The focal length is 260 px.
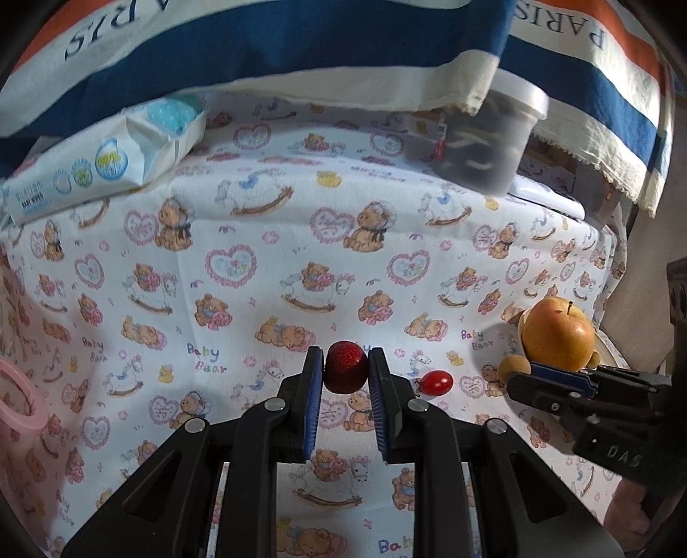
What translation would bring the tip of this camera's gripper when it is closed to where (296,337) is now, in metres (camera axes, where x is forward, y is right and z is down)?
(0.083, -0.038, 0.007)

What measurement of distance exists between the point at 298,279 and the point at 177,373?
133 mm

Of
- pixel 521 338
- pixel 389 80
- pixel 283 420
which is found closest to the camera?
pixel 283 420

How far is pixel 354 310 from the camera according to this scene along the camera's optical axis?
213 mm

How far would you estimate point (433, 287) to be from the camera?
215mm

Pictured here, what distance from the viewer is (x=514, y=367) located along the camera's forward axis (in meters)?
0.140

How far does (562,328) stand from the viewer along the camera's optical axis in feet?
0.562

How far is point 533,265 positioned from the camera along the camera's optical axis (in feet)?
0.765

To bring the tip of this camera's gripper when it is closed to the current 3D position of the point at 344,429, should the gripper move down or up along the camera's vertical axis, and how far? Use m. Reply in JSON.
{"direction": "down", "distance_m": 0.069}

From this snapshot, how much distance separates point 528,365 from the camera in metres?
0.142

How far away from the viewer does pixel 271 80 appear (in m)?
0.145

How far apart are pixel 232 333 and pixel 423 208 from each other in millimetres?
174

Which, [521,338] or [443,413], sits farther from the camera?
[521,338]

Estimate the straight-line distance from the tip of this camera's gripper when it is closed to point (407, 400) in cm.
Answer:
5.2

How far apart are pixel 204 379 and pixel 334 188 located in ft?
0.576

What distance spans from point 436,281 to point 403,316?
0.043 m

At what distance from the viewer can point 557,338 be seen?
0.172 metres

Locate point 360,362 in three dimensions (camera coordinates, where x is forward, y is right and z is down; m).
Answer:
(0.121, 0.009, 0.036)

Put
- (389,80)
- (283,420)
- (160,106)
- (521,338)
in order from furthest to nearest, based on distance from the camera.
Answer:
(521,338)
(389,80)
(160,106)
(283,420)

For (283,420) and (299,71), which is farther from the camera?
(299,71)

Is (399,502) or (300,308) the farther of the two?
(300,308)

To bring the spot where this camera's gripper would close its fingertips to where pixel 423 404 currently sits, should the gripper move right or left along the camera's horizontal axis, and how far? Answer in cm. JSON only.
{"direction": "right", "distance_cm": 2.7}

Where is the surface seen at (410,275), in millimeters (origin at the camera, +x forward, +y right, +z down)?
(205, 54, -9)

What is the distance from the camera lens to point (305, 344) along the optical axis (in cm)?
21.8

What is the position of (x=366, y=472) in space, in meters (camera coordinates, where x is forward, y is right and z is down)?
(0.144, 0.017, 0.125)

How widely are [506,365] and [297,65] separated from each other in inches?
9.94

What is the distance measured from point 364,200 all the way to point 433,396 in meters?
0.164
